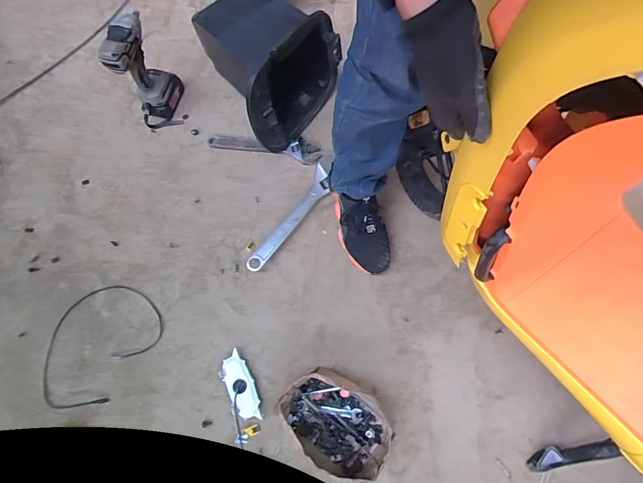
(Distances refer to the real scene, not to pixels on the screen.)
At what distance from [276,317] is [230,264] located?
0.523ft

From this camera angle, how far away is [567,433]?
0.75 meters

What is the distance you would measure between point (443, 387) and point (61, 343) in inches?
31.51

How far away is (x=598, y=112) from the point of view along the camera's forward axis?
1.456ft

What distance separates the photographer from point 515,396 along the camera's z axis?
2.564ft

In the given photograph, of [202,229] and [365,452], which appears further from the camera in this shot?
[202,229]

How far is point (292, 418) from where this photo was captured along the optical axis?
77.9 centimetres

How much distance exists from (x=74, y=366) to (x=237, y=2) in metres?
0.88

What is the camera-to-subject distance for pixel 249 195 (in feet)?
3.07

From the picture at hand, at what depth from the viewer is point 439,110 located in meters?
0.39

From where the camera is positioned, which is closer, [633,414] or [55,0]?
[633,414]

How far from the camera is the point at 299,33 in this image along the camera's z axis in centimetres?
81.1

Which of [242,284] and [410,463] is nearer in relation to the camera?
[410,463]

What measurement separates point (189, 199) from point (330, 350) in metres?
0.47

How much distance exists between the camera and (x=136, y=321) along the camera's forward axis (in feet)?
2.77

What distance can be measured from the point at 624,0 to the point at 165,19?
41.89 inches

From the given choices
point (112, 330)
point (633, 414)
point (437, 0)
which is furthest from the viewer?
point (112, 330)

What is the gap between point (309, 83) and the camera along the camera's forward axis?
3.138 ft

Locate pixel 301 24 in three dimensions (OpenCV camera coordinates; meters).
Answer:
(-0.041, -0.447, 0.808)

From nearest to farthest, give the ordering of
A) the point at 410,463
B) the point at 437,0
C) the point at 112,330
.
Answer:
the point at 437,0 → the point at 410,463 → the point at 112,330

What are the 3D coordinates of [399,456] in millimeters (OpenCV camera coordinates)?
(151, 415, 756)

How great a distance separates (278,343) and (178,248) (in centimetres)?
31.3

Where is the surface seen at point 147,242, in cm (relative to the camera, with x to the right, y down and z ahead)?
(-39.3, 0.2, 88.6)
